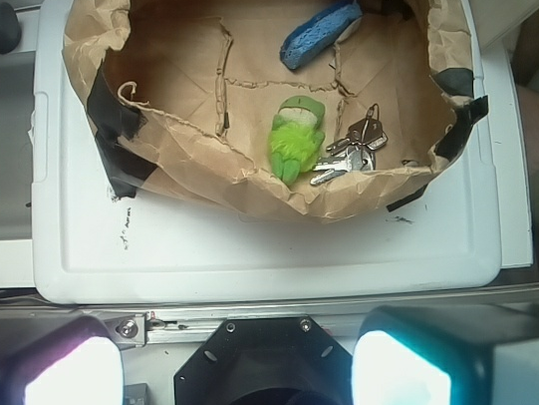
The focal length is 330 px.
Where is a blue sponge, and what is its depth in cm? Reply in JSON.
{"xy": [320, 32], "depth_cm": 26.4}
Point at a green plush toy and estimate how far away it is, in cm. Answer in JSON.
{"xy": [293, 142], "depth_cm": 25.7}
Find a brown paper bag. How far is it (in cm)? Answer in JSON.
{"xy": [220, 182], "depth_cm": 16.9}
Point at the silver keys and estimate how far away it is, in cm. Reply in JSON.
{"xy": [352, 149], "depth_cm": 28.1}
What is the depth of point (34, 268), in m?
0.283
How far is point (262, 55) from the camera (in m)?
0.291
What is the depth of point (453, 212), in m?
0.278
